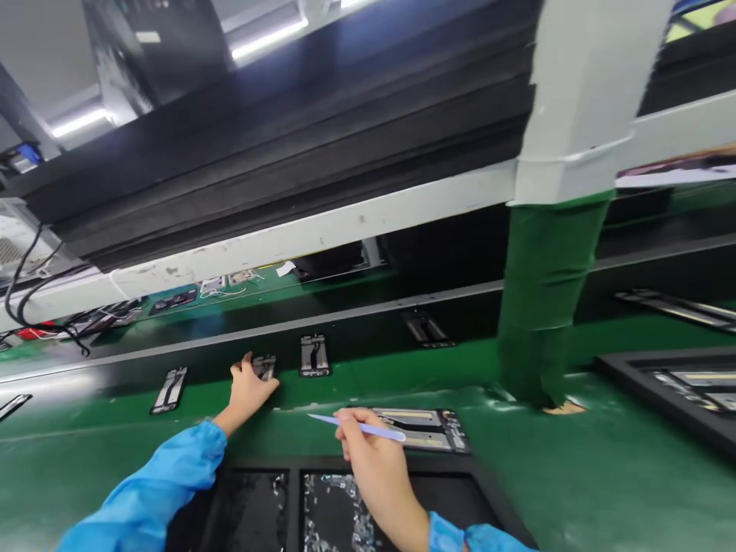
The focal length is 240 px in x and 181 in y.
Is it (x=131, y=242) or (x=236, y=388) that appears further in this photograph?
(x=236, y=388)

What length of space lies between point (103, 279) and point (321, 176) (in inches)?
12.09

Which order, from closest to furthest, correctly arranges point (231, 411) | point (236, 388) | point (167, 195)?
point (167, 195) < point (231, 411) < point (236, 388)

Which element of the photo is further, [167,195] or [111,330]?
[111,330]

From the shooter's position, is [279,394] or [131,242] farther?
[279,394]

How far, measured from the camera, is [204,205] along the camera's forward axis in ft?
0.711

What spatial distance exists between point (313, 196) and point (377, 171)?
6.3 cm

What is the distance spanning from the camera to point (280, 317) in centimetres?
112.4

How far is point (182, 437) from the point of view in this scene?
0.293 meters

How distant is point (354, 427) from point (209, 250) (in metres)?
0.342

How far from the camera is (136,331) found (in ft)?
2.938

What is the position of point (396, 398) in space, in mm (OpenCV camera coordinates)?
(46, 297, 498)

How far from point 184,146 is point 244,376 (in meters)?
0.530

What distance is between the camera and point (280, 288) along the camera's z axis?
3.274 feet

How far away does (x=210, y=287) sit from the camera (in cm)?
110.2

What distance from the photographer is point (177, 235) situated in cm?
23.0

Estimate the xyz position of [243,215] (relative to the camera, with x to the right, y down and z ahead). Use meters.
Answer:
(-0.129, -0.089, 0.241)

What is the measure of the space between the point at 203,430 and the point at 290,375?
0.245 meters

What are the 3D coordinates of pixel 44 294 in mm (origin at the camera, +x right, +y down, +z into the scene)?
(-415, 31, 190)

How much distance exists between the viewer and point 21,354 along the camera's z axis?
0.766m

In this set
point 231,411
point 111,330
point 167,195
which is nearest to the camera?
point 167,195

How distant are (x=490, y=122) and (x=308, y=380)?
596mm

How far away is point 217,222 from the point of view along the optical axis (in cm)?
23.7
